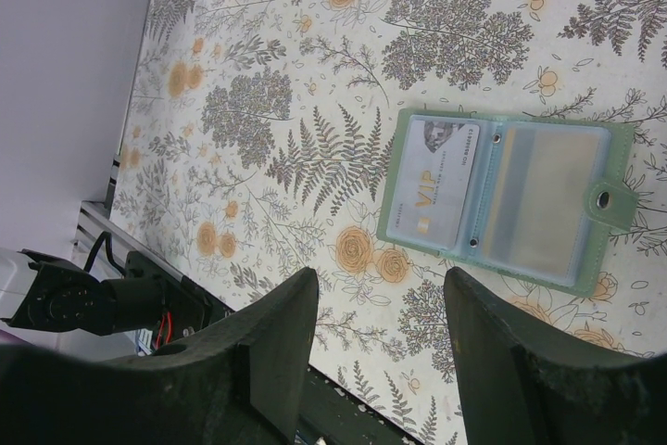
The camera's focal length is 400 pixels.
What is the distance between the camera and the sage-green card holder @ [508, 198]?
a. 0.027 m
b. 0.057 m
c. 0.121 m
d. 0.256 m
d.
Q: how far are the fingertips from the pale VIP card?
a. 0.158 m
b. 0.081 m
a.
Does the sage-green card holder lie left or right of the jaws?
a. right
b. left
a.
